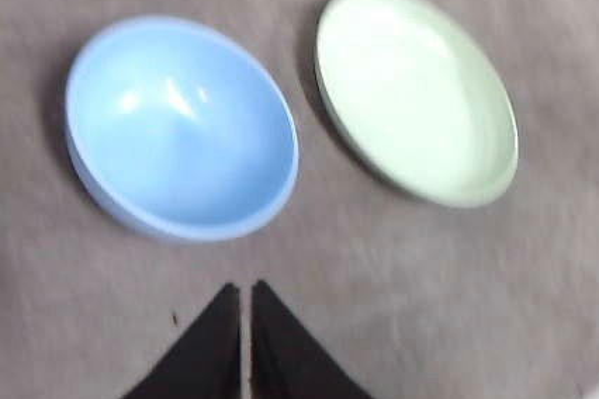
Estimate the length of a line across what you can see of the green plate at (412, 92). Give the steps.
True size ≈ 20.0 cm
Opposite edges: (326, 9), (505, 187)
Apparent size = √((505 − 326)² + (187 − 9)²) = 252 px
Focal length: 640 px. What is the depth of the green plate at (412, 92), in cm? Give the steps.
Distance from the camera = focal length × true size ÷ apparent size = 640 × 20.0 ÷ 252 = 50.8 cm
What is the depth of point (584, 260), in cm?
54.8
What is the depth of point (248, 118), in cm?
41.0
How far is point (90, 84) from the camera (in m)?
0.353
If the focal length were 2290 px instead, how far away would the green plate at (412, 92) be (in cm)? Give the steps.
Distance from the camera = focal length × true size ÷ apparent size = 2290 × 20.0 ÷ 252 = 181.7 cm
